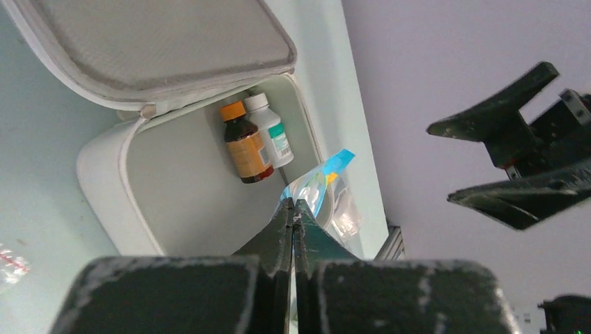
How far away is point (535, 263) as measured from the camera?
0.74m

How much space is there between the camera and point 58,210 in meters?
0.25

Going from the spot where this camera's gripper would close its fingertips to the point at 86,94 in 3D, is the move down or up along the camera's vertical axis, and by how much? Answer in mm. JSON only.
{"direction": "up", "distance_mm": 67}

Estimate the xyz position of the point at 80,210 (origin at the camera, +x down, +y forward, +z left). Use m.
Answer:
(0.038, 0.260, 0.190)

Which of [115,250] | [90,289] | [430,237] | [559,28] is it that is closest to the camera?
[90,289]

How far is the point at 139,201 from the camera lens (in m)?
0.29

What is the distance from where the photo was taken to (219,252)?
36.3cm

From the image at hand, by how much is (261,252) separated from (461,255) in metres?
0.92

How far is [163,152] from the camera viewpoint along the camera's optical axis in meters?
0.32

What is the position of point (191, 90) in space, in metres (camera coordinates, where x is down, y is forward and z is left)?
(-0.064, 0.248, 0.088)

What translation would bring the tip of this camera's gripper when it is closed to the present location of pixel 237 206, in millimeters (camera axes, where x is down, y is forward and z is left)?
(32, 243, 77)

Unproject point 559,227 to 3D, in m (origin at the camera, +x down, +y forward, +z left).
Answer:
(0.140, 0.684, -0.603)

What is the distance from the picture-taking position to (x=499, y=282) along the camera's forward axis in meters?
0.81

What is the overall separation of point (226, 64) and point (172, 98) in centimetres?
7.0

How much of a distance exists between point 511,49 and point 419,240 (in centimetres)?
54.4

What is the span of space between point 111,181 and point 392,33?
27.73 inches

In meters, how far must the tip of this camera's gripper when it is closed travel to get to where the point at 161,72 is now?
0.16

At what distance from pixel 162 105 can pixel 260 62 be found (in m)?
0.12

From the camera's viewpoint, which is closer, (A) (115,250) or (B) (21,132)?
(B) (21,132)

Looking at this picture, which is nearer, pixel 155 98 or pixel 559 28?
pixel 155 98

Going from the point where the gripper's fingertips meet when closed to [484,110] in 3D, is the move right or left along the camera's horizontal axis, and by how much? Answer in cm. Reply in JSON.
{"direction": "right", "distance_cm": 19.6}

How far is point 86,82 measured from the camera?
0.19 m

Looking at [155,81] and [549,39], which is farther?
[549,39]

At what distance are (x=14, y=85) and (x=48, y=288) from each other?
0.16 meters

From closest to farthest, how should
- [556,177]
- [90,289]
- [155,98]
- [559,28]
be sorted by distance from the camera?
[90,289] < [155,98] < [556,177] < [559,28]

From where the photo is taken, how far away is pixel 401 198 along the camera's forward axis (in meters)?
0.87

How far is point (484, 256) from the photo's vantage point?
802 mm
